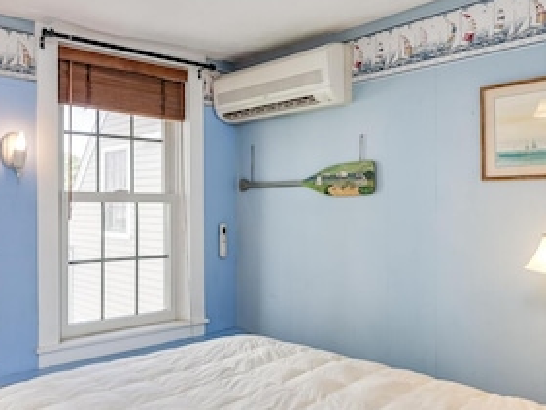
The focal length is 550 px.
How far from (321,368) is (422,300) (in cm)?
69

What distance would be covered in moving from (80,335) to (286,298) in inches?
48.2

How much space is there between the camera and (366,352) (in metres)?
2.98

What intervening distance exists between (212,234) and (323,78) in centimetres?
119

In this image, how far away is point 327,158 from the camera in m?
3.16

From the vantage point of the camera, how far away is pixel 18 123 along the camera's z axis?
2.54 metres

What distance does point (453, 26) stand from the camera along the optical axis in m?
2.69

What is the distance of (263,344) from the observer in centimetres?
267

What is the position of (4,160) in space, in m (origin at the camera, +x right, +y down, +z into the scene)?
(-1.29, -0.21, 2.48)

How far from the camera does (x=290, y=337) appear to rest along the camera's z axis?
333cm

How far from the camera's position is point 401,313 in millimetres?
2861

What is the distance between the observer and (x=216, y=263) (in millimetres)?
3516

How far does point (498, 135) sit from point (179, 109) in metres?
1.72

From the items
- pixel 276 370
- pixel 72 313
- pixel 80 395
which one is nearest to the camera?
pixel 80 395

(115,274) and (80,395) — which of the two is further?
(115,274)

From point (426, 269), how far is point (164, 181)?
1567mm

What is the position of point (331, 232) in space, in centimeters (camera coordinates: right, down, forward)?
(30, 15, 315)

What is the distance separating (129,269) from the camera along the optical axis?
3.15 metres

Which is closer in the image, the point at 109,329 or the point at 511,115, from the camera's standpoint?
the point at 511,115

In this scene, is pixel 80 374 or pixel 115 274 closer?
pixel 80 374

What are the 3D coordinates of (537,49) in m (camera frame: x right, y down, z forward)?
(1.07, -0.64, 2.50)

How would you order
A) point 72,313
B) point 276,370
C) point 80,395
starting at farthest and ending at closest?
point 72,313, point 276,370, point 80,395

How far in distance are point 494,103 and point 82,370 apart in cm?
211
